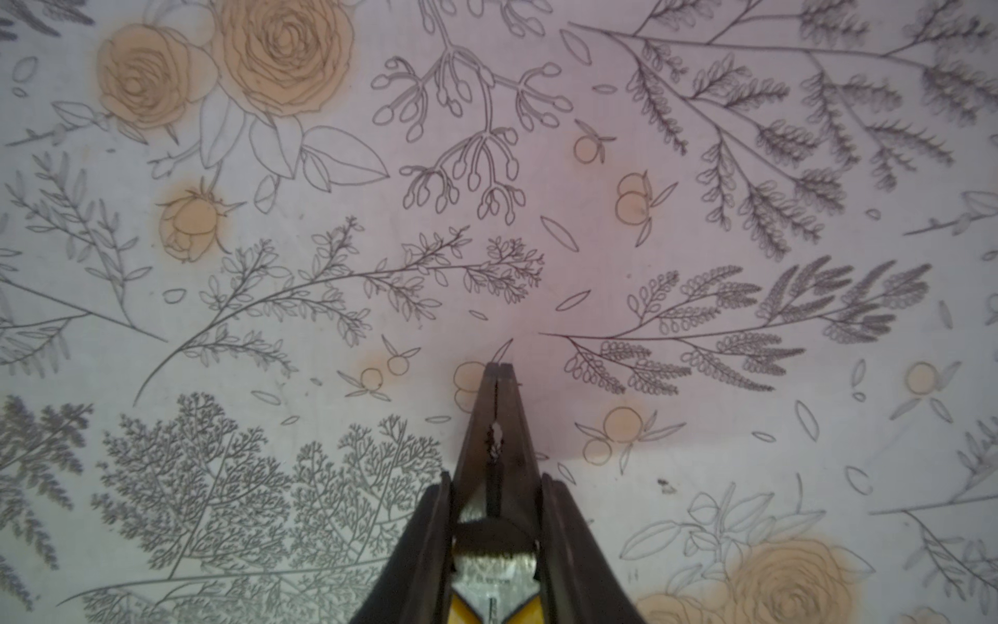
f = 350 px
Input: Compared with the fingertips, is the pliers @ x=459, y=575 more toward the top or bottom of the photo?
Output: bottom
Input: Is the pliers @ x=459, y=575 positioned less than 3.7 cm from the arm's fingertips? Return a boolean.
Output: true
